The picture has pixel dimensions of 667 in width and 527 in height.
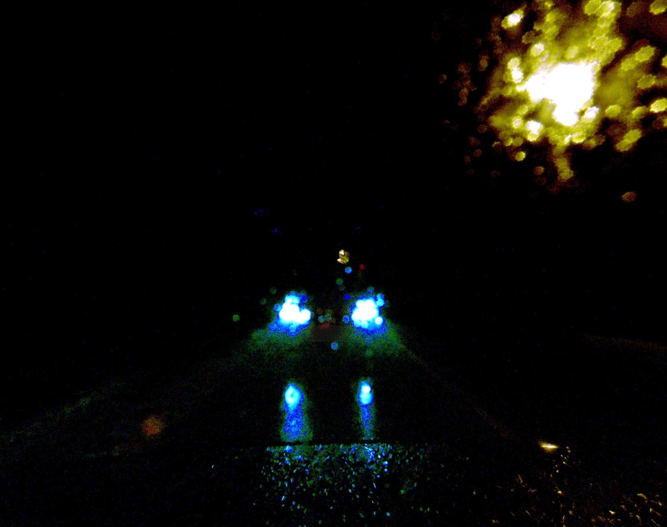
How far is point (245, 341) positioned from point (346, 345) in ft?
11.2

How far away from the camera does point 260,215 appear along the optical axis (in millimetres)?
41918

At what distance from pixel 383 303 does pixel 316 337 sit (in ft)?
43.9

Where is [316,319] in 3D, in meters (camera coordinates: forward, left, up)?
(5.96, 0.32, -1.04)

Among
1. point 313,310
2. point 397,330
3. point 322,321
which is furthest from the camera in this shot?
point 397,330

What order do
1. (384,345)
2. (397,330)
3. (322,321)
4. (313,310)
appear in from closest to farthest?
(322,321), (313,310), (384,345), (397,330)

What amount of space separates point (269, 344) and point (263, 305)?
10.0 metres

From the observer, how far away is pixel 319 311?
625 cm

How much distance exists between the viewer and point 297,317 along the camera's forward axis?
6114 millimetres

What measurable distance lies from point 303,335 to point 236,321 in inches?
266

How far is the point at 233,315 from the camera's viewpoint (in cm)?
1339

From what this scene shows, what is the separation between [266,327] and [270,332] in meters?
1.07

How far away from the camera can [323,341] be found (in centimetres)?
593

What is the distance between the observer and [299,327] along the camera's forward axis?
599 cm

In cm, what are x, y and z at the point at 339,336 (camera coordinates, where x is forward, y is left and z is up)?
(590, -12, -134)

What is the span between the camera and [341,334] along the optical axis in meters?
5.93

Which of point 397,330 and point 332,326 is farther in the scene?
point 397,330

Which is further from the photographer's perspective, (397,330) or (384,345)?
(397,330)

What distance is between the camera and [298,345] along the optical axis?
5973 millimetres

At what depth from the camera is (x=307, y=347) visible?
5898mm

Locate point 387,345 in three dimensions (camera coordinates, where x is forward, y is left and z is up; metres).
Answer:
(7.56, -1.25, -1.91)

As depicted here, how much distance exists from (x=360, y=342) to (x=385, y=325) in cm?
504
